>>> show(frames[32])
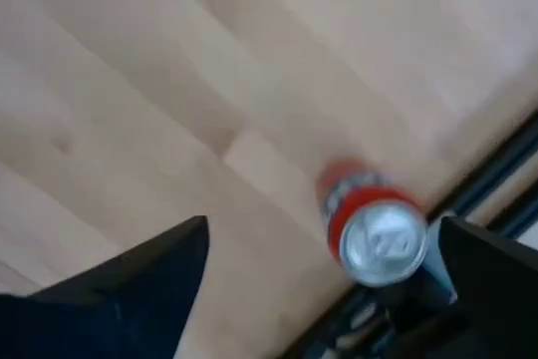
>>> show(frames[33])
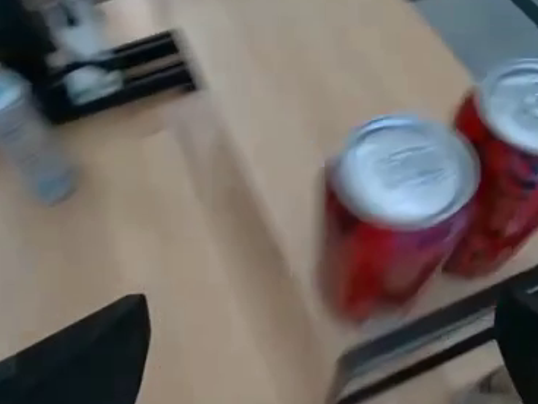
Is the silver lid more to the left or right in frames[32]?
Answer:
right
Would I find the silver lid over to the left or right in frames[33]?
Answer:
right
